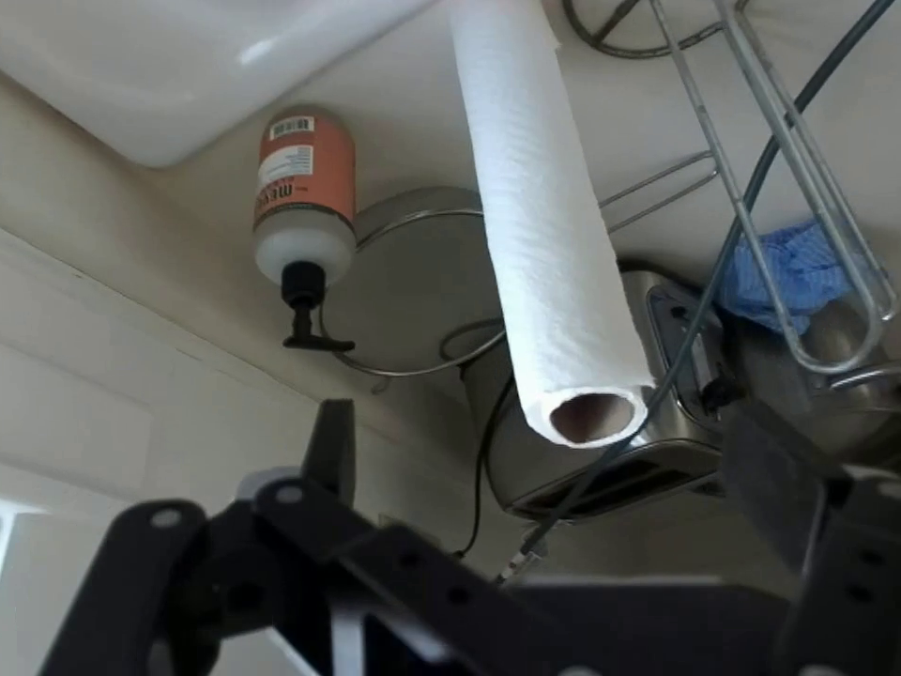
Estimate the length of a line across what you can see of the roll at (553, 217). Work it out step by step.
Actual size ≈ 5.1 cm
Endpoints: (486, 231), (598, 208)
Size in pixels = √((598 − 486)² + (231 − 208)²) = 114 px
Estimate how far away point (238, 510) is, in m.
0.12
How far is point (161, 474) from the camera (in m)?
0.48
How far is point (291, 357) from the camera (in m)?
0.60
